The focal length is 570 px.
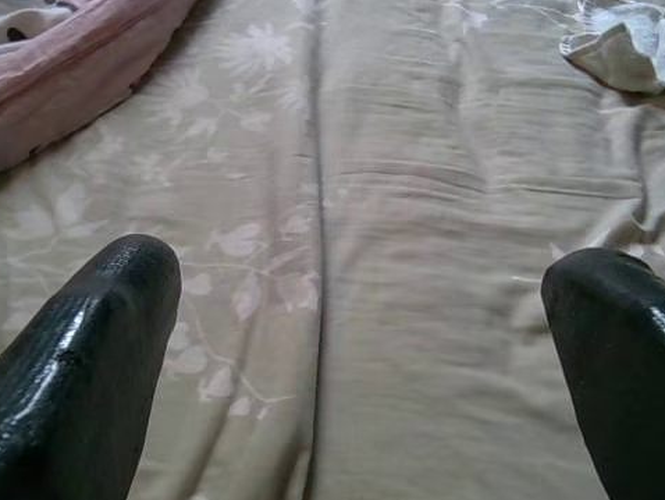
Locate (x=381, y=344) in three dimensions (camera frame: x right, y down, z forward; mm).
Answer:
(32, 64, 380)

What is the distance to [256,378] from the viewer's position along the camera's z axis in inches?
14.02

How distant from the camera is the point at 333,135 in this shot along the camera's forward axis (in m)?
0.509

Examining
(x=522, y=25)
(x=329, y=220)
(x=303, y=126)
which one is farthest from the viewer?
(x=522, y=25)

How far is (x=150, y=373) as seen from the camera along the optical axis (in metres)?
0.090

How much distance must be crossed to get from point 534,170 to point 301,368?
27.8 centimetres

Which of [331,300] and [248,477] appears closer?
[248,477]

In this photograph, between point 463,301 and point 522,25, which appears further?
point 522,25

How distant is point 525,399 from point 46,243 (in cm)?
36.2

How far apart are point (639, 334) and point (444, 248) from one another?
0.361 metres

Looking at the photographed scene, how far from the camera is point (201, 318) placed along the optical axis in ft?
1.269

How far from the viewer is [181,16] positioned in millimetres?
589

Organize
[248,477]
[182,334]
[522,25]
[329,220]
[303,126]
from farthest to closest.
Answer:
[522,25] → [303,126] → [329,220] → [182,334] → [248,477]

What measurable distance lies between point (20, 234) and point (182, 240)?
0.126 metres

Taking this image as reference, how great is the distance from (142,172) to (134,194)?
1.02 inches

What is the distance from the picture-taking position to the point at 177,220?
1.455 ft

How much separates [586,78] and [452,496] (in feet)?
1.480

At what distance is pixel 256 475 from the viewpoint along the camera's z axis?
0.315 metres

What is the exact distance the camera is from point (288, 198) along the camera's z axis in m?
0.455

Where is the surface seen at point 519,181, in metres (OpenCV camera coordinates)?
(0.159, -0.058, 0.484)

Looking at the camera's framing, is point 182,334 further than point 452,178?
No

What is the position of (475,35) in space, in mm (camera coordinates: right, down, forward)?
(156, -236, 616)

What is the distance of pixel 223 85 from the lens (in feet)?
1.790
